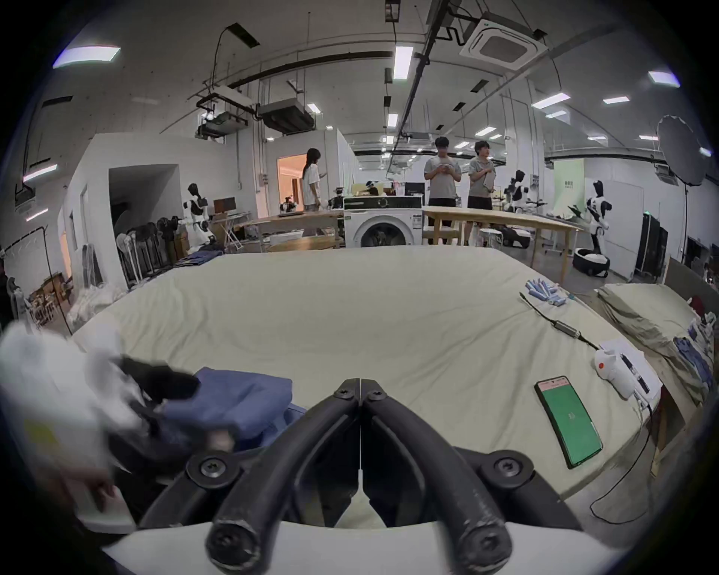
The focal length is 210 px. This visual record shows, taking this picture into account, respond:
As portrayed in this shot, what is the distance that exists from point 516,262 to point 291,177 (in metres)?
7.050

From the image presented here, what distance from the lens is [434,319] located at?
45.8 centimetres

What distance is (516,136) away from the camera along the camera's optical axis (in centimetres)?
398.8

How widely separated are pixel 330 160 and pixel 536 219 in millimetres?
5812

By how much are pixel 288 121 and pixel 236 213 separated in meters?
2.938

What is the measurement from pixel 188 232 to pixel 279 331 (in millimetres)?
5260

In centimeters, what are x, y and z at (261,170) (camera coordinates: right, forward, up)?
(-299.8, 544.1, 357.2)

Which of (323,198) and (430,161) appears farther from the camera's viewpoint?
(323,198)

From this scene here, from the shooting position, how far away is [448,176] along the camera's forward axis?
8.022 feet

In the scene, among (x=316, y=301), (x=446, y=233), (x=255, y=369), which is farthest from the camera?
(x=446, y=233)

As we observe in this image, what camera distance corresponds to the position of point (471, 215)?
55.60 inches

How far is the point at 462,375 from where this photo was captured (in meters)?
0.301

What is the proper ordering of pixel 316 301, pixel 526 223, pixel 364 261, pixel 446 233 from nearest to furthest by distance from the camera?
1. pixel 316 301
2. pixel 364 261
3. pixel 526 223
4. pixel 446 233

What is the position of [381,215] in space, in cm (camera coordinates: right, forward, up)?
(15.7, 150.1, 52.8)

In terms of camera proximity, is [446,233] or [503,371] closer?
[503,371]

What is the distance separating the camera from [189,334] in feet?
1.371

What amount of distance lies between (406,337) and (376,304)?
0.504 ft

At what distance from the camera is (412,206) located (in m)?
1.460

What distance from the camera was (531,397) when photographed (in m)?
0.228

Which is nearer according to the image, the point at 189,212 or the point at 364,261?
the point at 364,261

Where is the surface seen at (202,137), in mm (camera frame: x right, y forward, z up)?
(-4330, 3796, 4146)

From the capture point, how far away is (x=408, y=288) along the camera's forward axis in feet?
2.038

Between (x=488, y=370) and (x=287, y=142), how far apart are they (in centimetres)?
731.0
